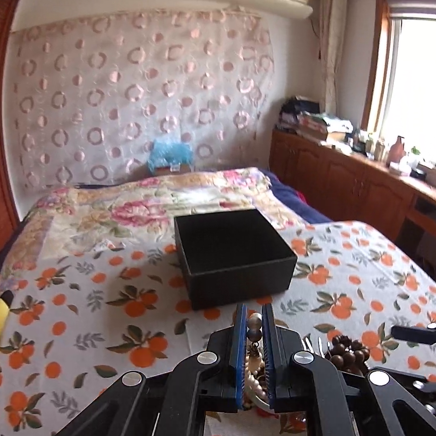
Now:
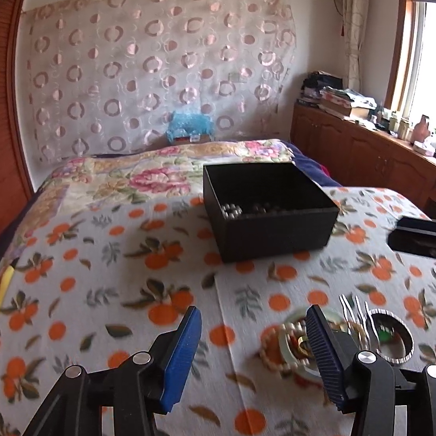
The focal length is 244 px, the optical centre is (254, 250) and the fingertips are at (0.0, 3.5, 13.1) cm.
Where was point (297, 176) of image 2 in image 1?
[261, 223]
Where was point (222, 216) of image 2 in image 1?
[188, 273]
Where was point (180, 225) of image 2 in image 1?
[155, 273]
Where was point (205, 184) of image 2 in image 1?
[176, 235]
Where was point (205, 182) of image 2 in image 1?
[176, 234]
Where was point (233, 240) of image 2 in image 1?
[199, 292]
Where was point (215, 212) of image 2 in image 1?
[183, 265]
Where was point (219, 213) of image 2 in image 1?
[186, 269]
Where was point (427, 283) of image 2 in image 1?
[388, 316]
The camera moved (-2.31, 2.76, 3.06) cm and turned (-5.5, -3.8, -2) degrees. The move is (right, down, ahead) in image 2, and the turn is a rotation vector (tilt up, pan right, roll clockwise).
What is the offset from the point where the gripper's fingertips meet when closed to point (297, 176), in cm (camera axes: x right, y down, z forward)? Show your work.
Same point in image 1: (261, 223)
Lens distortion: too large to triangulate
Depth: about 31.9 cm
Right of the camera: about 5.8 cm
Down from the camera: about -10.1 cm
From the fingertips = (right, down, depth) - fingertips = (5.8, -10.1, 31.9) - (0.0, 3.5, 13.1) = (5.8, -13.6, 18.8) cm
Between the fingers? no
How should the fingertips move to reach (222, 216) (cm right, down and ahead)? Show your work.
Same point in image 1: (188, 273)
Lens distortion: small
Without the rotation = (188, 273) rotated by (5.5, 3.8, 2) degrees = (205, 247)
Disparity in y = 247 - 216 = 31 px
Pixels from centre = 247 - 250 = -3 px
Depth = (focal length * move down - pixels from centre * move ahead) / disparity = (244 * 2.76 - (-3) * 3.06) / 31 = (673.44 - (-9.18)) / 31 = 682.62 / 31 = 22.0 cm
Right of the camera = (x - centre x) * depth / focal length = (222 - 254) * 22.0 / 244 = -2.9 cm
Down from the camera = (y - centre y) * depth / focal length = (216 - 250) * 22.0 / 244 = -3.1 cm
From the fingertips = (right, down, depth) - fingertips = (-2.9, -3.1, 22.0) - (0.0, 3.5, 13.1) = (-2.9, -6.6, 8.9) cm
Between the fingers? no
